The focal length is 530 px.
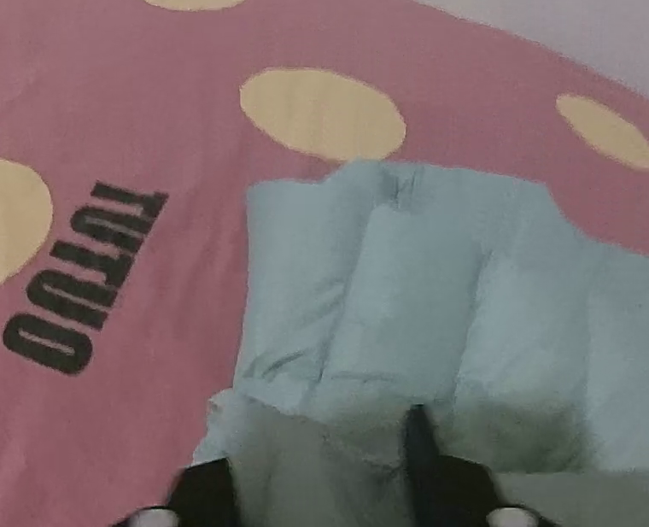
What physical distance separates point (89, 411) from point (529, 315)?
181 mm

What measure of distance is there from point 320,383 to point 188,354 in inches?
2.34

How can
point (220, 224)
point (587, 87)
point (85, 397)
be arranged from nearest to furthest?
point (85, 397) → point (220, 224) → point (587, 87)

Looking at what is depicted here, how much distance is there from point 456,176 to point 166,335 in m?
0.171

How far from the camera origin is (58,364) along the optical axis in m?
0.189

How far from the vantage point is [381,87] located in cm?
37.6

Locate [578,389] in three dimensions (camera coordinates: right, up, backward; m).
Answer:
(0.103, -0.050, -0.193)

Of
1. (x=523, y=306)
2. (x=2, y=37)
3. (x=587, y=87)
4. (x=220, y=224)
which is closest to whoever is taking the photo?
(x=523, y=306)

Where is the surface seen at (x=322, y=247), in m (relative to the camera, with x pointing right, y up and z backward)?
(-0.001, 0.006, -0.210)

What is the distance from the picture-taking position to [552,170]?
0.350m

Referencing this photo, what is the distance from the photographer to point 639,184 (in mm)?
372

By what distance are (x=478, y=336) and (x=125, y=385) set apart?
141 mm

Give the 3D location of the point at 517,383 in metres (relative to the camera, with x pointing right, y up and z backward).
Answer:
(0.076, -0.046, -0.193)

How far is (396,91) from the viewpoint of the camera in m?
0.376

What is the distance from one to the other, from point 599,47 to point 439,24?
191 millimetres

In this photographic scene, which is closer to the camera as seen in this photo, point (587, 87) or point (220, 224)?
point (220, 224)

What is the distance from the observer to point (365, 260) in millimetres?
209

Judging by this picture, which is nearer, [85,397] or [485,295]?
[85,397]

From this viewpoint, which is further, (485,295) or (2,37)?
(2,37)

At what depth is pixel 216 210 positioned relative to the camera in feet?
0.858

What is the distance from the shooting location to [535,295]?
0.216 m

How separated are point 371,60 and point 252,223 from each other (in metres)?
0.241

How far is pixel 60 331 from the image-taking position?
0.650 feet
